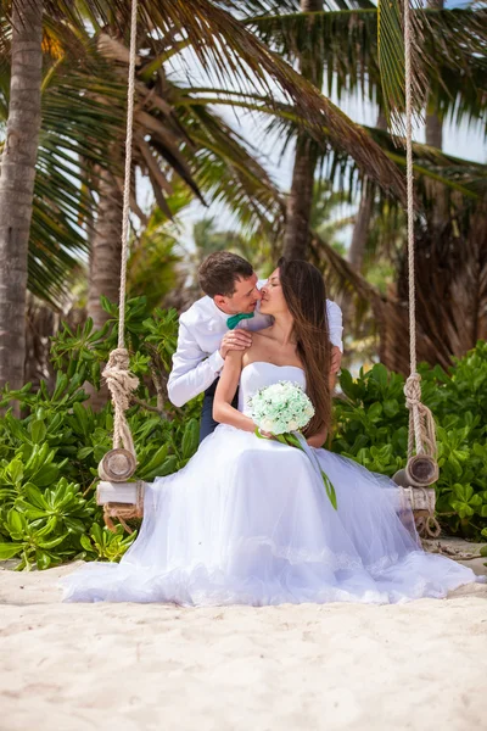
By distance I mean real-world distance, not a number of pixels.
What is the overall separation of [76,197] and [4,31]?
1.27 m

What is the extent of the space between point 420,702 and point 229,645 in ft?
2.25

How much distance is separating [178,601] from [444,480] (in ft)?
6.60

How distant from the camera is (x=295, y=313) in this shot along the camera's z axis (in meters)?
4.24

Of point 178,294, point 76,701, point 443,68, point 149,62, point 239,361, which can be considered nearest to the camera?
point 76,701

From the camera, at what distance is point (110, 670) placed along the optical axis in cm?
263

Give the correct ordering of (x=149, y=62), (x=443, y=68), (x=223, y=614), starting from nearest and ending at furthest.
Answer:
1. (x=223, y=614)
2. (x=149, y=62)
3. (x=443, y=68)

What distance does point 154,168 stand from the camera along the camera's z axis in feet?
27.1

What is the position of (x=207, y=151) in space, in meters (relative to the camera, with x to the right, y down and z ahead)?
(-0.43, -2.57, 11.46)

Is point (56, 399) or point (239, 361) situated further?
point (56, 399)

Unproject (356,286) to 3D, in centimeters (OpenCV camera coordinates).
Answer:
(150, -104, 1264)

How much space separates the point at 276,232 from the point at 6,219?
6817 mm

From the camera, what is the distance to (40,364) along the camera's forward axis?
1180 centimetres

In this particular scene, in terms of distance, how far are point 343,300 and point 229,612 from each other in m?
10.1

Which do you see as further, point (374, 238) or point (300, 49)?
point (374, 238)

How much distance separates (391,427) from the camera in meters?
5.74

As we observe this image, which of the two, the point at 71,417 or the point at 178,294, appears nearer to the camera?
the point at 71,417

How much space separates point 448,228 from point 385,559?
7.83 m

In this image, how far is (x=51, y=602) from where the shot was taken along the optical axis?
3623mm

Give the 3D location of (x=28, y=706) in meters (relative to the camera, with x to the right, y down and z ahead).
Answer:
(-0.53, 0.84, 2.36)

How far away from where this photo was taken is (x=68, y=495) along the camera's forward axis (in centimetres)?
451

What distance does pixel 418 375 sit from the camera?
4266 mm

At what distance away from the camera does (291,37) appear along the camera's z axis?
364 inches
